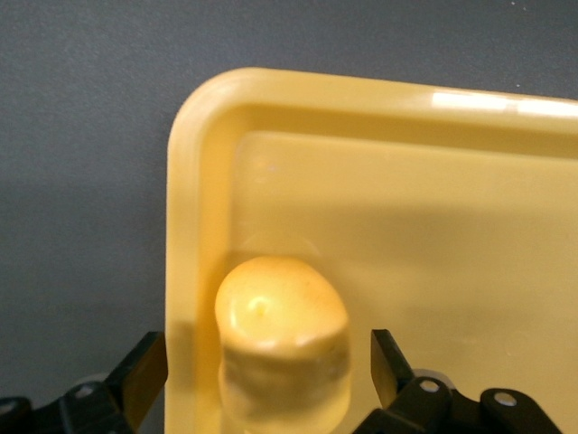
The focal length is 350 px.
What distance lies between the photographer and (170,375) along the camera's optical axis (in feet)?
0.57

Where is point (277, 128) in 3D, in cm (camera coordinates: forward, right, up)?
(17.5, -0.7, 4.6)

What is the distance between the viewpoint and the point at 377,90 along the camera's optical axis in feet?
0.50

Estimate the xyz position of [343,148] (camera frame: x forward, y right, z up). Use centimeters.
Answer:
(18.1, 2.7, 3.7)

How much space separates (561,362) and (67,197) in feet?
0.98

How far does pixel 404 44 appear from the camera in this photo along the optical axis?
0.17 metres

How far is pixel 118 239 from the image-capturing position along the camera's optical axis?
188mm

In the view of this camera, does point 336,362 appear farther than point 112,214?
No

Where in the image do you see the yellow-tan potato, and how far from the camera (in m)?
(281,334), 0.147 m

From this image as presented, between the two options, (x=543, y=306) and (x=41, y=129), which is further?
(x=543, y=306)

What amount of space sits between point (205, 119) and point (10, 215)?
123 millimetres

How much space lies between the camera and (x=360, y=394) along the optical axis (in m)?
0.21

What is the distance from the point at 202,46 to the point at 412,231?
14.4 cm

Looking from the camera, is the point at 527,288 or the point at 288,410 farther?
the point at 527,288

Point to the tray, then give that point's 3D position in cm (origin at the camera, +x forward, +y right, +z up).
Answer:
(415, 225), at (19.0, 6.7, -0.3)

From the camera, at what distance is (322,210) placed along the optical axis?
0.19 meters

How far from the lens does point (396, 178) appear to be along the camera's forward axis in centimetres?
18.5

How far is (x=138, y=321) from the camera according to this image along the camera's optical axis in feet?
0.65

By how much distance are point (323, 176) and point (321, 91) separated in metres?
0.05
